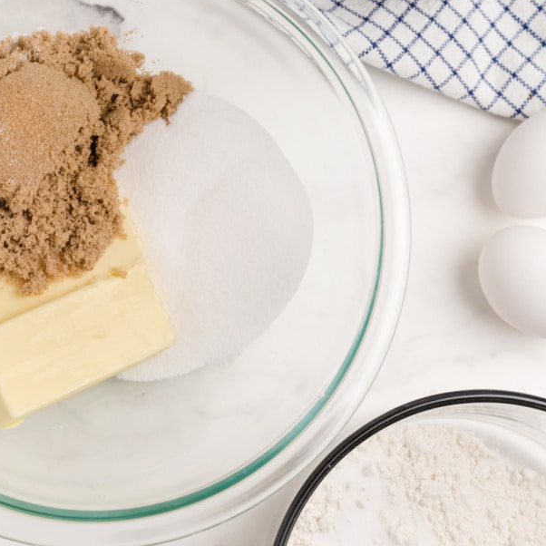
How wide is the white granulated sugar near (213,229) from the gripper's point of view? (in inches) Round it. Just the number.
3
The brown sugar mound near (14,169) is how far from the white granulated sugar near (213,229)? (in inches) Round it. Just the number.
3
